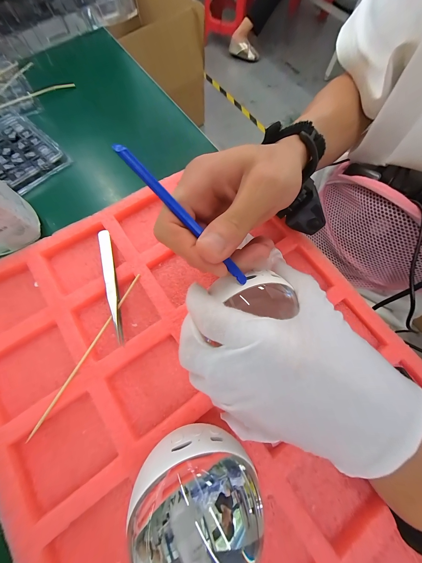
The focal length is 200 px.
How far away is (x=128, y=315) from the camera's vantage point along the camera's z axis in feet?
0.630

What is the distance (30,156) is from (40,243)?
0.149 meters

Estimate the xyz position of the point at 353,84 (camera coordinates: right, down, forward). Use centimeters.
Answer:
(17.3, -23.8, 24.4)

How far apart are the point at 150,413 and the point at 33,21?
1.914 ft

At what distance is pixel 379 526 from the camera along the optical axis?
0.143m

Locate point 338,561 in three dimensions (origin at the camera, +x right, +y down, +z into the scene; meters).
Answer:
(0.087, 0.190, 0.137)

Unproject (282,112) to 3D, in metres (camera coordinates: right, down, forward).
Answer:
(0.495, -1.163, 1.389)

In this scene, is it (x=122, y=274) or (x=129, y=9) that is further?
(x=129, y=9)

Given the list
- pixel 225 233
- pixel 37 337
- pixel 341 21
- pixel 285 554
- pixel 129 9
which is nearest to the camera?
pixel 225 233

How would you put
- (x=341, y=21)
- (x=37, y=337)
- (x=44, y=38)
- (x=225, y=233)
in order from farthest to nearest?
1. (x=341, y=21)
2. (x=44, y=38)
3. (x=37, y=337)
4. (x=225, y=233)

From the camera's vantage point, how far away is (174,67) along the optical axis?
104.8cm

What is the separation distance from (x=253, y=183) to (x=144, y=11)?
1320 millimetres

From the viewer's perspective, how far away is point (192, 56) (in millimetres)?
1046

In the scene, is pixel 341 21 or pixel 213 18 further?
pixel 341 21

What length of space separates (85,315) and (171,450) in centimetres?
13.8

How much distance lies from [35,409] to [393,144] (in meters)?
0.437

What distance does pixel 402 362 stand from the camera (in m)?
0.181

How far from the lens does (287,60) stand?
1670mm

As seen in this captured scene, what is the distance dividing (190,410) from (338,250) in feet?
0.933

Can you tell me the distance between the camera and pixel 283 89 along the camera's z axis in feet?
4.981

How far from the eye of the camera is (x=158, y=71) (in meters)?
1.027

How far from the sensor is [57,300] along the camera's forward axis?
0.186 m
